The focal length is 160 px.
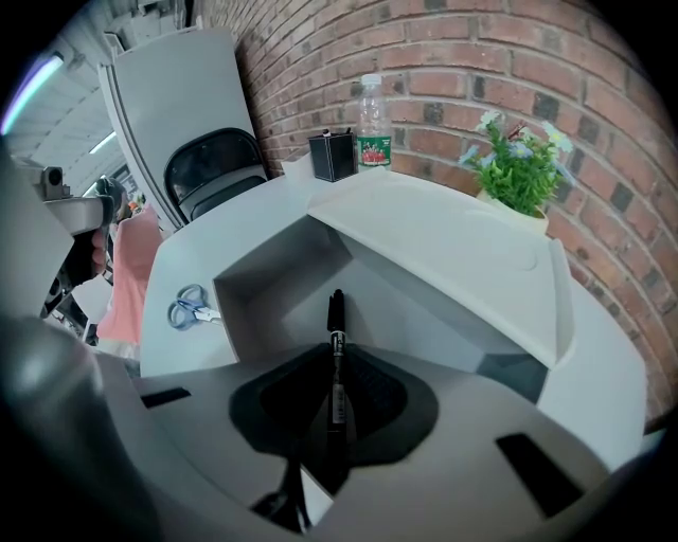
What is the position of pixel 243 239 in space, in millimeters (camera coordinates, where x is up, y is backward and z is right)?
(48, -266, -177)

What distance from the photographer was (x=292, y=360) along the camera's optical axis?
0.251 ft

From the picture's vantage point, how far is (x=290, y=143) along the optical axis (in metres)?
0.549

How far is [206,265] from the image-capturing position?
0.762 feet

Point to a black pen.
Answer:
(336, 318)

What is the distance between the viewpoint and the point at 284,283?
17.5 centimetres

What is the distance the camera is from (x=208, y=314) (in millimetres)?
165

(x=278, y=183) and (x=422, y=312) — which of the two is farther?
(x=278, y=183)

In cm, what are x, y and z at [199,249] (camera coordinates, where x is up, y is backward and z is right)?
(3.5, -27.0, -29.1)

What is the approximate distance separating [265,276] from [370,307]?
111mm

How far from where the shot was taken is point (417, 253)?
0.336 ft

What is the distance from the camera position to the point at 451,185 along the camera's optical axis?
10.55 inches

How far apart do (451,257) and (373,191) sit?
112 millimetres

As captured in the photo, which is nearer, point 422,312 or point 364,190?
point 422,312

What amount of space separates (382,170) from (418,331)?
20.4 centimetres

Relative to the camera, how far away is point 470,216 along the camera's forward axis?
0.407 ft

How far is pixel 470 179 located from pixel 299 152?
1.592 feet

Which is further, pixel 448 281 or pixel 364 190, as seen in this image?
pixel 364 190
